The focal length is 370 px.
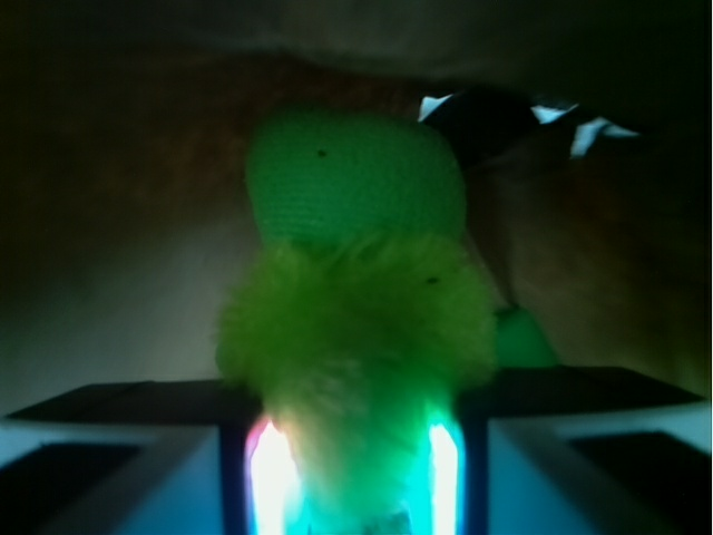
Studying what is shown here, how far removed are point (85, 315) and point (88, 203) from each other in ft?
0.092

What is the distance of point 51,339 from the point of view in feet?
0.281

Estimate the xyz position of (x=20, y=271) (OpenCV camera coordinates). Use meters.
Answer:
(-0.077, 0.000, 0.083)

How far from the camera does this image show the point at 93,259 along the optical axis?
0.090 metres

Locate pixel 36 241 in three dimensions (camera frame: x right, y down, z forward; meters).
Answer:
(-0.073, -0.007, 0.083)

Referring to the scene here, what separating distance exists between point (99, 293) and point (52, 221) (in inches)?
0.81

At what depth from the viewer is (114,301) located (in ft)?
0.302

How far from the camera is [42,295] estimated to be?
8.5 centimetres

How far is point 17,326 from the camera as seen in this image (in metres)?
0.083

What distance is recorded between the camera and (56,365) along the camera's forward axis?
3.35 inches

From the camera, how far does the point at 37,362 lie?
8.4 cm

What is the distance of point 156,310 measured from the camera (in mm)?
96

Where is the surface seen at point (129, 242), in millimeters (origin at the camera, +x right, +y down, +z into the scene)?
(-54, -8, 93)

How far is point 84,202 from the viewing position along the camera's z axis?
86mm
